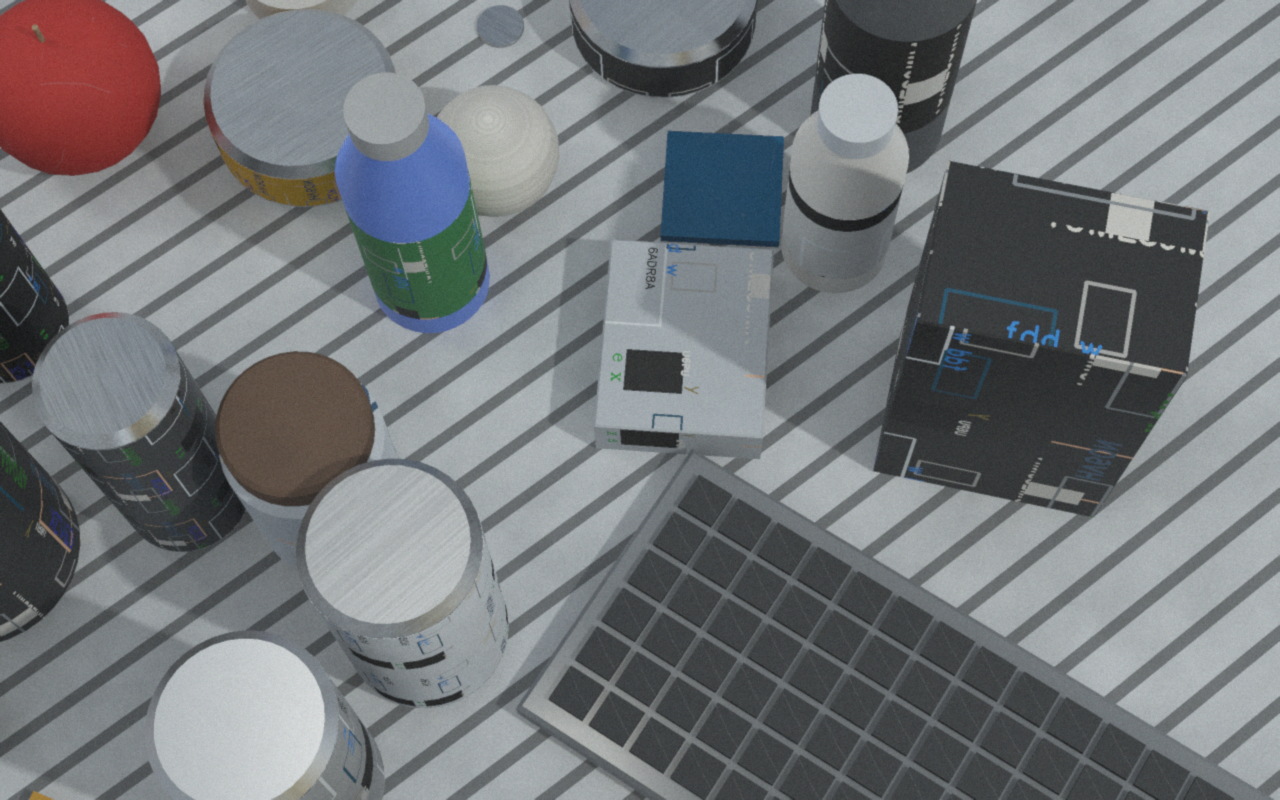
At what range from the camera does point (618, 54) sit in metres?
0.854

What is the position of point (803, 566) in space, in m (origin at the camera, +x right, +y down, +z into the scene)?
(0.066, 0.067, 0.786)

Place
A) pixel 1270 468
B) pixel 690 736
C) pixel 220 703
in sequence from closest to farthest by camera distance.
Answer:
1. pixel 220 703
2. pixel 690 736
3. pixel 1270 468

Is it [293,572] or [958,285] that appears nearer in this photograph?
[958,285]

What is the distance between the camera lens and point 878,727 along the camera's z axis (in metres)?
0.759

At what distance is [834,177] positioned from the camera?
0.759 metres

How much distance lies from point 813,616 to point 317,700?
0.214 meters

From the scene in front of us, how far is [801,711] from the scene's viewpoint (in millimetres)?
762

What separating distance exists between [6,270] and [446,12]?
24.5 cm

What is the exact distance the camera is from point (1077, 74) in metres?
0.883

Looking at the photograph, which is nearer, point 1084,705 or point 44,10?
point 1084,705

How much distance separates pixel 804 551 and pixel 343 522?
20.0cm

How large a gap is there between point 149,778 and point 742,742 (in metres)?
0.237

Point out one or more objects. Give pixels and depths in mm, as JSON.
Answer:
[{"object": "ball", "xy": [504, 147], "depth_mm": 813}, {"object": "bottle", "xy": [411, 206], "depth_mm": 738}]

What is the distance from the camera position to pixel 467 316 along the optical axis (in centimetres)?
84.0

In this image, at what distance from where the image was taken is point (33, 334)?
31.86 inches

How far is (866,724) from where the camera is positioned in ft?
2.492

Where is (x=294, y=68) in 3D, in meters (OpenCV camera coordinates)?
(-0.151, -0.145, 0.850)
